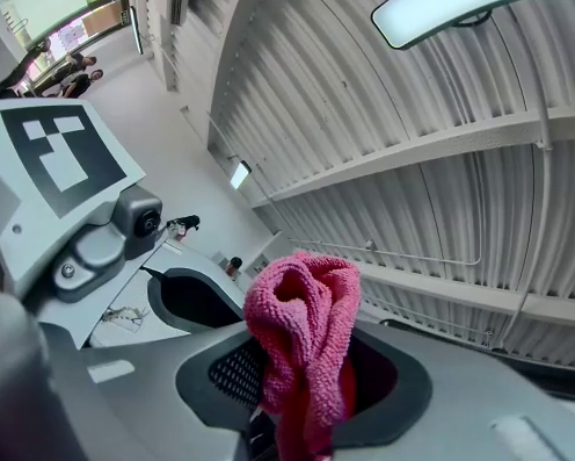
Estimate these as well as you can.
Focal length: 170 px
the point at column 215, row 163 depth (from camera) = 132.8 in
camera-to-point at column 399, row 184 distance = 44.5 in
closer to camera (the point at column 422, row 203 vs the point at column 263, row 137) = the point at column 422, row 203
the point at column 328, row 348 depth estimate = 2.9 in
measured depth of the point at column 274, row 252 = 143.1 in
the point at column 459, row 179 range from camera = 29.6 in
